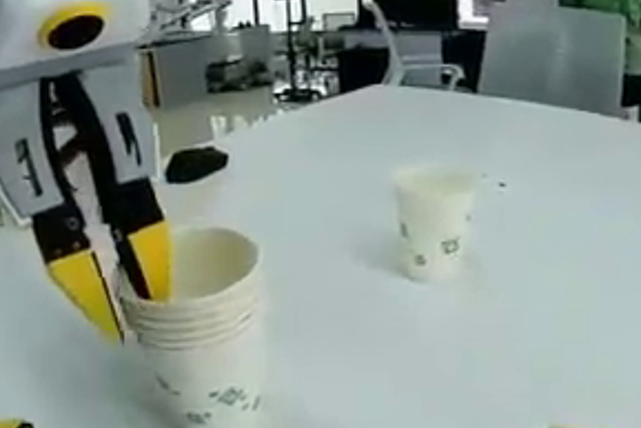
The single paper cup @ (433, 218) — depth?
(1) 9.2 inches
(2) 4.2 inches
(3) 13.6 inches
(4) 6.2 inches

(3)

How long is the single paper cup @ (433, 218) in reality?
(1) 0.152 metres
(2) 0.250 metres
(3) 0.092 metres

(3)

